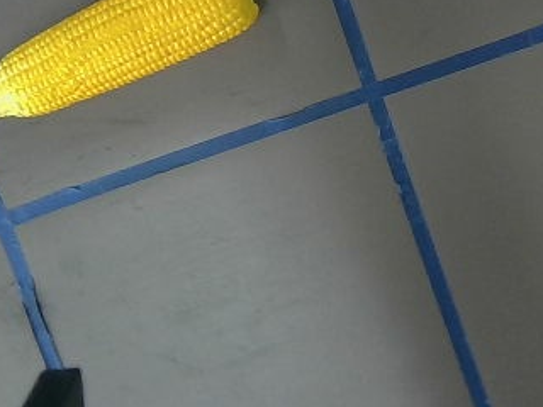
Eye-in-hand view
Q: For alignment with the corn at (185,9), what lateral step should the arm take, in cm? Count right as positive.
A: -5.1
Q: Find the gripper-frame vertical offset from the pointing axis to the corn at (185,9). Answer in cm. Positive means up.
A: 7.9
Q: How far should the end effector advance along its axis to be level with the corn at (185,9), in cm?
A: 27.5
